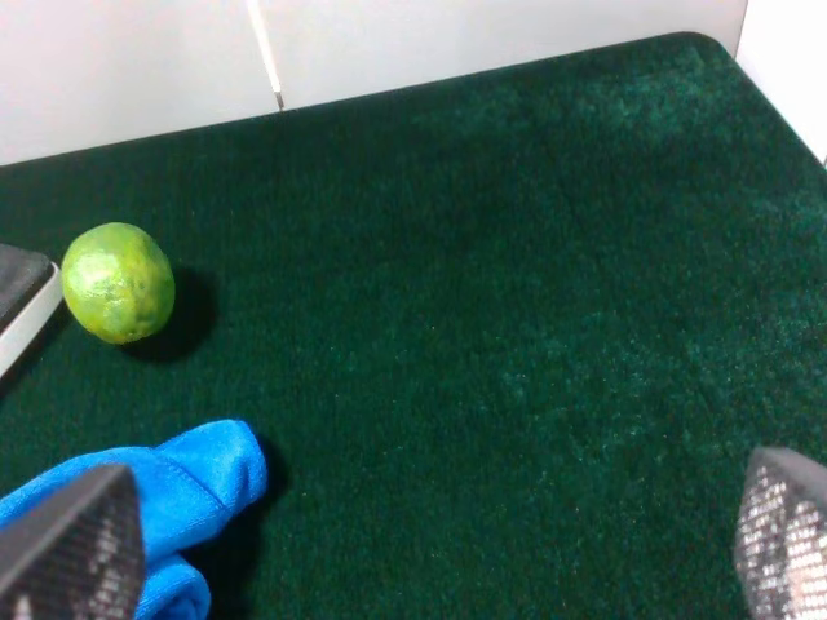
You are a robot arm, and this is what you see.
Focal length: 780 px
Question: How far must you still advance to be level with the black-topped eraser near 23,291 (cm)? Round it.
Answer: 31 centimetres

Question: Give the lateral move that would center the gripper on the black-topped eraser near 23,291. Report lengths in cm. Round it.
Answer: left by 22 centimetres

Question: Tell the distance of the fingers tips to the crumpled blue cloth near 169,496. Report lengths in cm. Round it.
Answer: 22 centimetres

